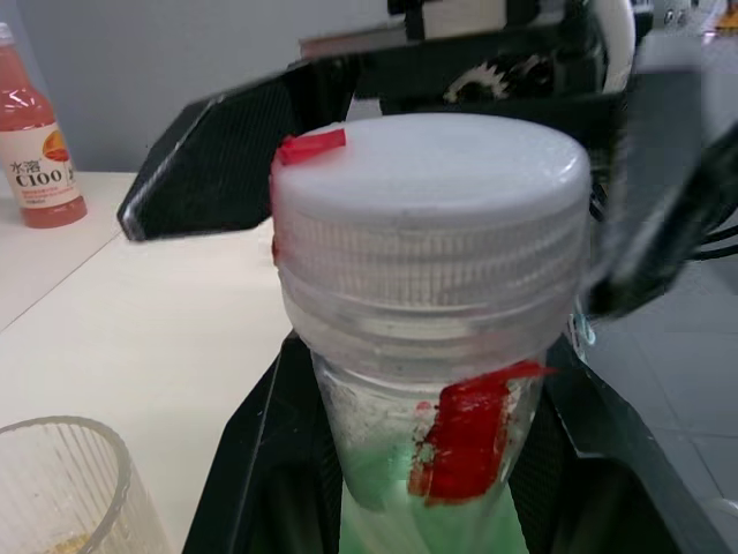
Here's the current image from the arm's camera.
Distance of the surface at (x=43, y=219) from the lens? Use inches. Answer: 19.2 in.
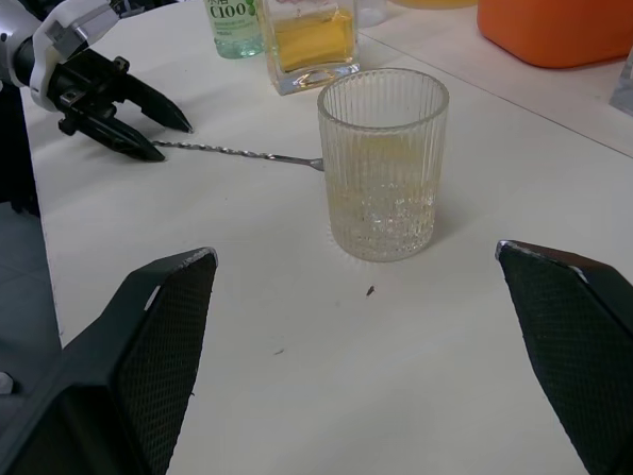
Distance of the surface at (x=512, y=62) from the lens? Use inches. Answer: 16.9 in.
